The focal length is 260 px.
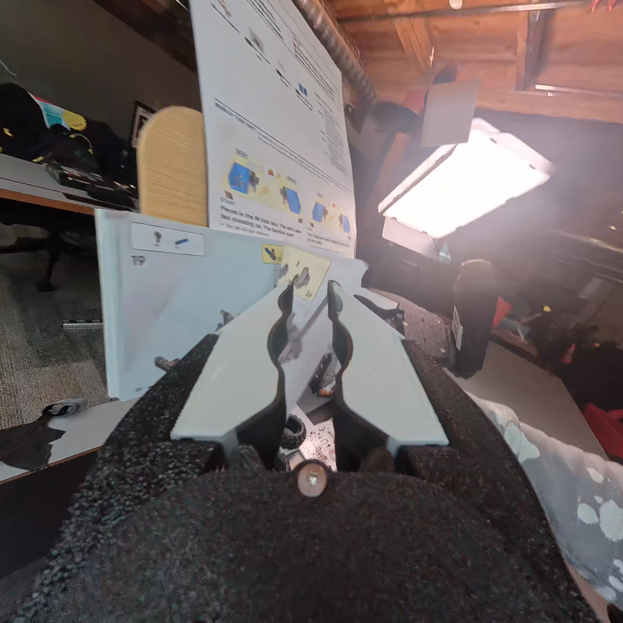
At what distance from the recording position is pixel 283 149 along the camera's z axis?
11.44 inches

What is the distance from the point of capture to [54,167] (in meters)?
1.277

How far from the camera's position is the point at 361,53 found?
12.106ft

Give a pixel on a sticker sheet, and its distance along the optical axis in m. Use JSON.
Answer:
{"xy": [320, 445], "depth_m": 0.423}

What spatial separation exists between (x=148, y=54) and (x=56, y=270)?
242.9 cm

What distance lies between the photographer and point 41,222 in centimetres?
110.0

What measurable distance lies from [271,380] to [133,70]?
3858 mm

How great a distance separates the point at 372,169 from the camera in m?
2.608

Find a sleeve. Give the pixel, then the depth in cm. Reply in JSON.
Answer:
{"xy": [556, 472], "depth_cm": 30.5}

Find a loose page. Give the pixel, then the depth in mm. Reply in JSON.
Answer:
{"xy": [303, 269], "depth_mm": 283}

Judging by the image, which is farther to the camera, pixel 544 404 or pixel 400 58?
pixel 400 58

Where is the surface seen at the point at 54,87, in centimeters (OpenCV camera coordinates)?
(-222.8, -193.8, 226.5)

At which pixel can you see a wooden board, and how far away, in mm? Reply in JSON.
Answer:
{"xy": [172, 168], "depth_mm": 195}

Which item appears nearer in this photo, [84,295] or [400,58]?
[84,295]

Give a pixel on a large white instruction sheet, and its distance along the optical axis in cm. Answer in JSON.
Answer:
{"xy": [269, 135], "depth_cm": 27.3}

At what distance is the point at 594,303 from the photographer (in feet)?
13.133

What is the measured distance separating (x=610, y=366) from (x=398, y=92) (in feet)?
14.028

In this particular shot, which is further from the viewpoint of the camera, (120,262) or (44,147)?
(44,147)

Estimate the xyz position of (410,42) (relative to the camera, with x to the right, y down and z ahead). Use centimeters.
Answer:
(116.7, -316.1, 306.6)

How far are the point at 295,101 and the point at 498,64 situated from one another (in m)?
4.506

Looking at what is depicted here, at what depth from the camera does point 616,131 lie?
2782 mm

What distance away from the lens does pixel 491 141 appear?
442 millimetres

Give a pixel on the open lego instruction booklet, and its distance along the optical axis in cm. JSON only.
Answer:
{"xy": [189, 303], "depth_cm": 20.9}
